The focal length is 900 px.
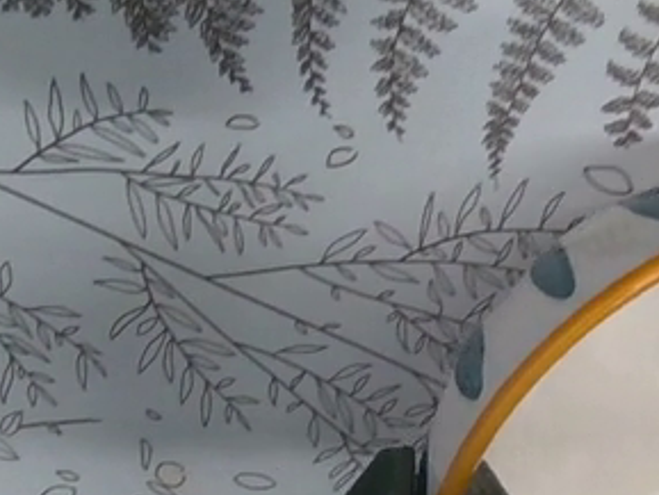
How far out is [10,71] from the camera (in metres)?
0.151

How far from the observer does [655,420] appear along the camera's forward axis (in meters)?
0.156

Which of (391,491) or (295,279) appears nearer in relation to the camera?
(391,491)

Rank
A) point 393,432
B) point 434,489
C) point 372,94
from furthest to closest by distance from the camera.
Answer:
1. point 393,432
2. point 372,94
3. point 434,489

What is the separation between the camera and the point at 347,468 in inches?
6.95

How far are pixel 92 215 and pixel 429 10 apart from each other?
0.066 meters

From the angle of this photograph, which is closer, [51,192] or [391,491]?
[391,491]

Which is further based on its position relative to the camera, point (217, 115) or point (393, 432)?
point (393, 432)

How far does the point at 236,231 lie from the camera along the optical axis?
0.522 ft

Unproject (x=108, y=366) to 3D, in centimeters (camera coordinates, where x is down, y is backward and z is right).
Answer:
(2.2, -16.9, -4.0)

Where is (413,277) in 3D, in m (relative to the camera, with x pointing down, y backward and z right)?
(0.005, -0.161, 0.015)

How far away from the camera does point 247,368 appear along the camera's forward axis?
16.9 cm

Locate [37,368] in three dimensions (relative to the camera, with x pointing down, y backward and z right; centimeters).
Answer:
(2.3, -17.0, -5.3)

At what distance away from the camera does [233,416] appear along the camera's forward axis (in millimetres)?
173

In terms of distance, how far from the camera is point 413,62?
0.484 feet

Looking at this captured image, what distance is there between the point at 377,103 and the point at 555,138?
0.100 ft

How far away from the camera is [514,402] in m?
0.106

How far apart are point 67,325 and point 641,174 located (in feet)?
0.345

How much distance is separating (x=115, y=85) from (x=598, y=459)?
104 mm

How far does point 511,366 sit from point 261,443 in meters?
0.080

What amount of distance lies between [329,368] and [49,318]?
0.167 ft

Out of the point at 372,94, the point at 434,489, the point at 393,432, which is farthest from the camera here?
the point at 393,432

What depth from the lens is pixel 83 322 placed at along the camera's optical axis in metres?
0.166
